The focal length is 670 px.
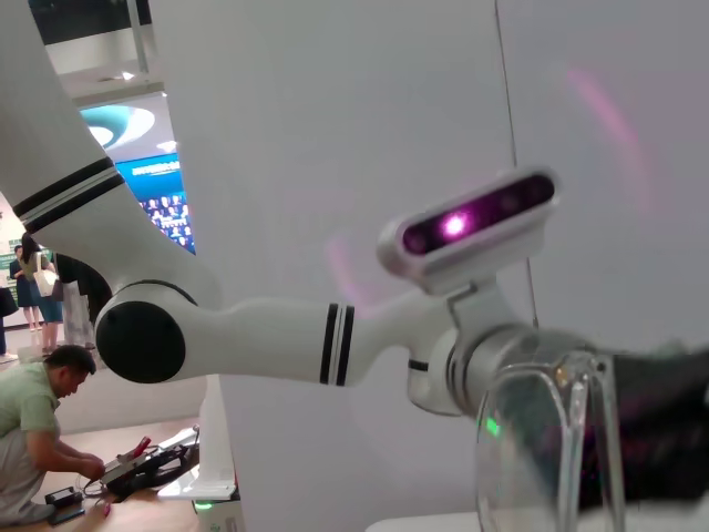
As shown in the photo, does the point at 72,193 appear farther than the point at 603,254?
No

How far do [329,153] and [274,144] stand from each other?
2.43 inches

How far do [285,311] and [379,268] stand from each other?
0.27 meters

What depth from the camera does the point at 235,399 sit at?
788 millimetres

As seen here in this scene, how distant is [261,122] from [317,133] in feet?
0.20

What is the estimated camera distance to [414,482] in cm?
76.0

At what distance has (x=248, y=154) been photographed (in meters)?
0.73

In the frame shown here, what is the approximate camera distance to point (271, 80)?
706 mm

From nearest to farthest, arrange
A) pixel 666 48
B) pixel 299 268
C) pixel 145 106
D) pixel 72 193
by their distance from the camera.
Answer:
pixel 72 193
pixel 666 48
pixel 299 268
pixel 145 106

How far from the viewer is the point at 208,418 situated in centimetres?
212.0

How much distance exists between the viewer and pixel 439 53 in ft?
2.19

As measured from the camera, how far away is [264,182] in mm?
729

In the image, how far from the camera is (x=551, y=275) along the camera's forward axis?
69.1 cm

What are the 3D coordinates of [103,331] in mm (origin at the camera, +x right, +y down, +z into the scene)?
(-166, 41, 434)

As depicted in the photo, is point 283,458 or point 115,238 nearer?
point 115,238

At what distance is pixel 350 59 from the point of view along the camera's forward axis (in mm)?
686

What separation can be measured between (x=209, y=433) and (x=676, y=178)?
1773 millimetres

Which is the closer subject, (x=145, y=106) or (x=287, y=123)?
(x=287, y=123)

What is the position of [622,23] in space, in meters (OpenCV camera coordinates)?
(0.243, -0.228, 0.634)

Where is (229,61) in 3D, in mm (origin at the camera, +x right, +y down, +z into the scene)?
(-139, -217, 711)

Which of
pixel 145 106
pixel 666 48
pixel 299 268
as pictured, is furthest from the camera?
pixel 145 106

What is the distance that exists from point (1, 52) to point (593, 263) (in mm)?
543

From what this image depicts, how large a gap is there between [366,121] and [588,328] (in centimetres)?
31.4
